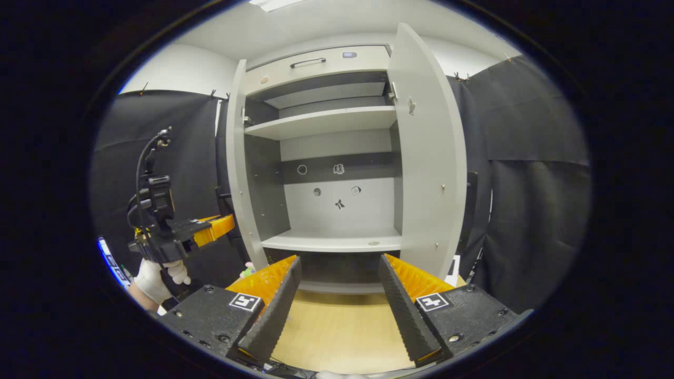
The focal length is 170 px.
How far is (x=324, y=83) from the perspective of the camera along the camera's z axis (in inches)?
10.94

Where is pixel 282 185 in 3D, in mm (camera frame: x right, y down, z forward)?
(-154, -25, 445)

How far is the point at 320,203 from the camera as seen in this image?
44.7 centimetres

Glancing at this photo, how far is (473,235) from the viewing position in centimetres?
39.1

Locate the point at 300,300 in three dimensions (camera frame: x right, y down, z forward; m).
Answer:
(-0.113, 0.357, 0.395)

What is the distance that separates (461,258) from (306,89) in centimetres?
70.3

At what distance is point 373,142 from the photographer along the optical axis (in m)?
0.400

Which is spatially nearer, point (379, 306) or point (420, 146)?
point (420, 146)

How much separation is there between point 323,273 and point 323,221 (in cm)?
16.3

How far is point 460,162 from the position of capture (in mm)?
93

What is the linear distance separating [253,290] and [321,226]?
1.255ft

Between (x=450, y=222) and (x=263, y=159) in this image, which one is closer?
(x=450, y=222)

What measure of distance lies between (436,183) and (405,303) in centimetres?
11.5

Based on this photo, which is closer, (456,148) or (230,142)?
(456,148)

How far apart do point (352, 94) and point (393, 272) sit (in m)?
0.426

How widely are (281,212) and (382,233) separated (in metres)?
0.269

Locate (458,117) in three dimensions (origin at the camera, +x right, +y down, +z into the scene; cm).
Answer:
(8.6, -6.1, 8.5)

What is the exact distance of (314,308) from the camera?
1.214 feet

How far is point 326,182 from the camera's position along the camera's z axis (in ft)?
1.419

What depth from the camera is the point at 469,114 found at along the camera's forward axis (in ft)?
1.090

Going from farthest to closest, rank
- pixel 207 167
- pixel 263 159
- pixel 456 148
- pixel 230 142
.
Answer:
pixel 207 167, pixel 263 159, pixel 230 142, pixel 456 148

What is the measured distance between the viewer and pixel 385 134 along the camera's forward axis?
39.0cm

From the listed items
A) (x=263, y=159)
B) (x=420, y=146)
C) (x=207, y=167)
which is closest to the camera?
(x=420, y=146)
